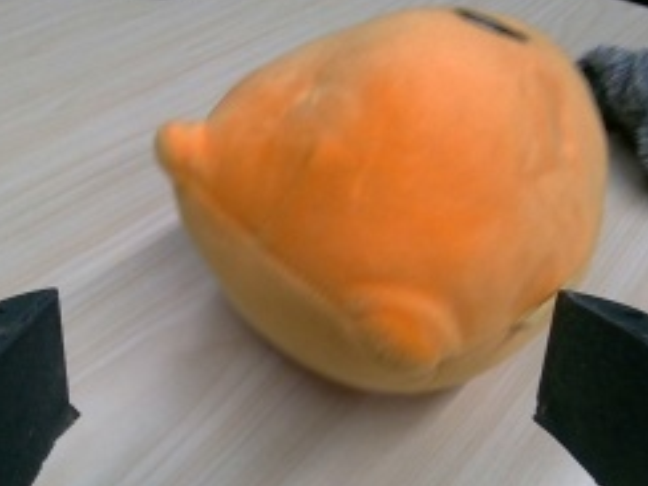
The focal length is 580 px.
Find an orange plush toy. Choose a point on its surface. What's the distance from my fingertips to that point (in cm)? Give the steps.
Where the fingertips would meet: at (304, 312), depth ~ 11.2 cm
Orange plush toy: at (386, 173), depth ~ 14.1 cm
Ahead = object depth - fingertip depth = 14.1 - 11.2 = 2.9 cm
Right of the fingertips ~ 2.3 cm
Down from the fingertips ~ -3.2 cm
Total distance = sqrt(ahead**2 + right**2 + down**2) = sqrt(2.9**2 + 2.3**2 + (-3.2)**2) = 4.9 cm
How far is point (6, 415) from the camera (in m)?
0.076
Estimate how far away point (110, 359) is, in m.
0.210
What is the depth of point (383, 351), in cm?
13.9
